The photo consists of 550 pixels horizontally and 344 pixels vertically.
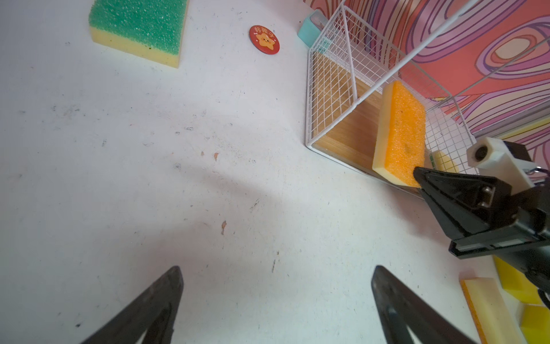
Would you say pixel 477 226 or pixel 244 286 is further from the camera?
pixel 477 226

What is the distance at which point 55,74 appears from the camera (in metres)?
0.150

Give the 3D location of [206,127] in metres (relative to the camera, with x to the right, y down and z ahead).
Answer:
(-0.071, -0.039, 0.195)

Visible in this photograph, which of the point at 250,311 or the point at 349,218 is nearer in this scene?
the point at 250,311

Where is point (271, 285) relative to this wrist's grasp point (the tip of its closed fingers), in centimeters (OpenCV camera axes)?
(-0.4, 4.4, 7.4)

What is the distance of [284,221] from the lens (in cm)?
19.7

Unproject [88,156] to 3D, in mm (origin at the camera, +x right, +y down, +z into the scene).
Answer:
(-138, -9, 141)

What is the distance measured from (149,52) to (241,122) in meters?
0.106

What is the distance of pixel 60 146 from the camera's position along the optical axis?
13.6 cm

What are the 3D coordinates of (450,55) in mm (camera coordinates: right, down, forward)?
(461, -281, 509)

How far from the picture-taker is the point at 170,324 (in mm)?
86

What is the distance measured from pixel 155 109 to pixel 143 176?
6.3cm

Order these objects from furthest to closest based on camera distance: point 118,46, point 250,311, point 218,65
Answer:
1. point 218,65
2. point 118,46
3. point 250,311

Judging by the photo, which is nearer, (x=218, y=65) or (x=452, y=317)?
(x=218, y=65)

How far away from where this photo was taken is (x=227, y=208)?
0.175 meters

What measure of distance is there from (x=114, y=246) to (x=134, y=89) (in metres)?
0.127

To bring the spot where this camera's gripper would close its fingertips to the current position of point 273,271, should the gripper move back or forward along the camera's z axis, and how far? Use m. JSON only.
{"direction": "forward", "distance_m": 0.079}

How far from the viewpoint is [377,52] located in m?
0.521

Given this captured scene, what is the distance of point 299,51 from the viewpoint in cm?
33.2

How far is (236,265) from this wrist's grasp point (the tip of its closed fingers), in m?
0.078

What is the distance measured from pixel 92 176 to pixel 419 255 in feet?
1.271

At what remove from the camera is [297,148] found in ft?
0.800

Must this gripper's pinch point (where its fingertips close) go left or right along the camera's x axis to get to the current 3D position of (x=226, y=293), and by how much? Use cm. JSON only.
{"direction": "left", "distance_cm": 3.8}

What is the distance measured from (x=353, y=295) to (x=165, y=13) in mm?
339

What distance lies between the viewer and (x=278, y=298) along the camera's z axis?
0.167 m

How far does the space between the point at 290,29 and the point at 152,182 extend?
336 millimetres

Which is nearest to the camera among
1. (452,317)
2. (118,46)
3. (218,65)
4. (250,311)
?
(250,311)
